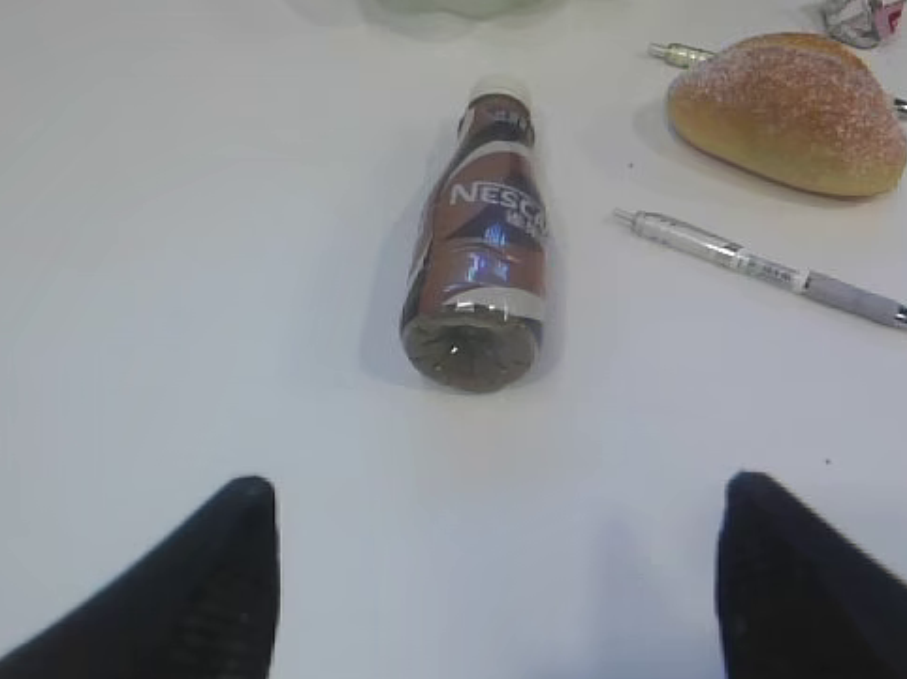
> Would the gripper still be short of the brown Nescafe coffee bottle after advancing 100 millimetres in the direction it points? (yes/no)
yes
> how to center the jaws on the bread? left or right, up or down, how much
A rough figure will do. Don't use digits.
right by one hundred thirty-five millimetres / up by one millimetre
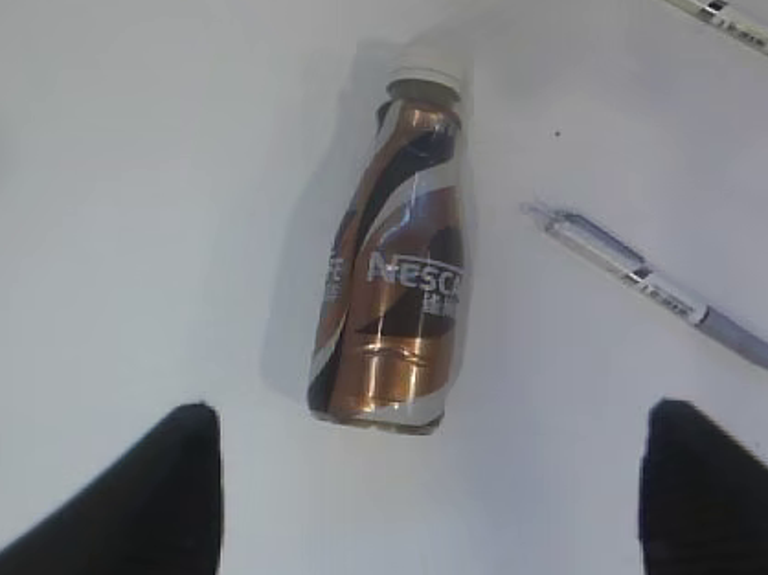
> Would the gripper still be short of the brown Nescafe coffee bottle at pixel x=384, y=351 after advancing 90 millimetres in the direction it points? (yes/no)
yes
